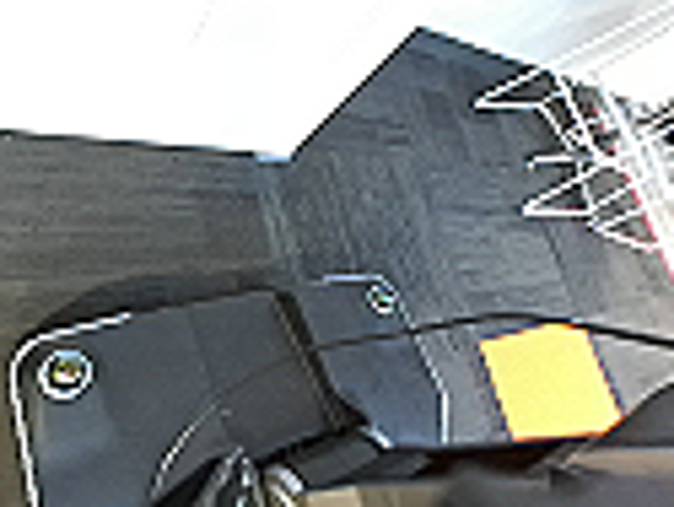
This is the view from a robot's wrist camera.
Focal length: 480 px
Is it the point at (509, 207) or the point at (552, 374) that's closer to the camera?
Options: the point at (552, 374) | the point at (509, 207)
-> the point at (552, 374)
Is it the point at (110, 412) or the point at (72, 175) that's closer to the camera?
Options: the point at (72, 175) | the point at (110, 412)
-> the point at (110, 412)
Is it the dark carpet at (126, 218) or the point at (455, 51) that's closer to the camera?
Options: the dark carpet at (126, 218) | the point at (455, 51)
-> the dark carpet at (126, 218)
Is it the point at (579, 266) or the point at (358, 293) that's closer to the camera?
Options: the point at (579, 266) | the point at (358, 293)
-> the point at (358, 293)
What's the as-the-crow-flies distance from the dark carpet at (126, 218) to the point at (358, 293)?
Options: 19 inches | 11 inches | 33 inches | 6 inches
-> 19 inches
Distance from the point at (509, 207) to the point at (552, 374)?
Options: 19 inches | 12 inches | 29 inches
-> 29 inches
